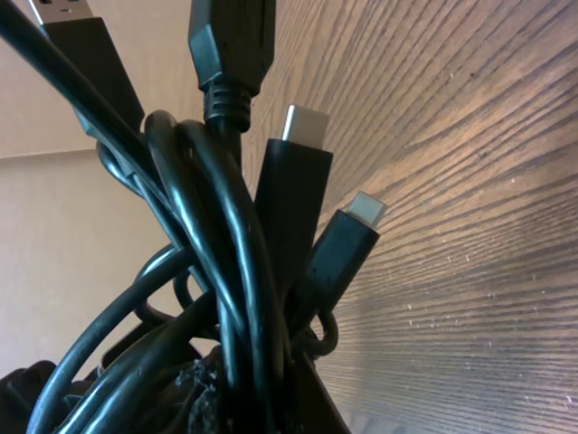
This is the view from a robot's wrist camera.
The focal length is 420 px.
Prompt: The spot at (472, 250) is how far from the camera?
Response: 8.2 inches

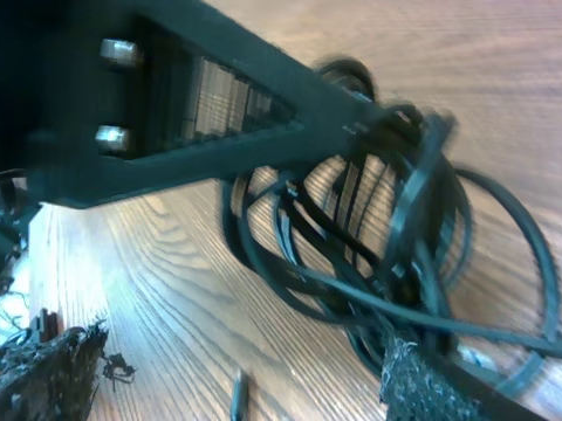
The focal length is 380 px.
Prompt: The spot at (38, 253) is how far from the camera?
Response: 25.1 inches

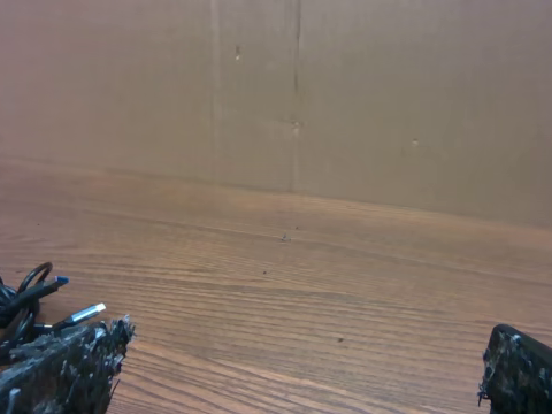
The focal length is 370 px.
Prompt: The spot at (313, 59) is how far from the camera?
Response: 22.3 inches

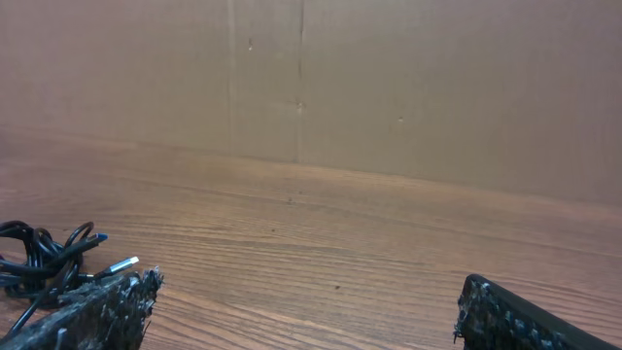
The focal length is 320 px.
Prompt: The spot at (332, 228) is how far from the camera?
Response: 17.7 inches

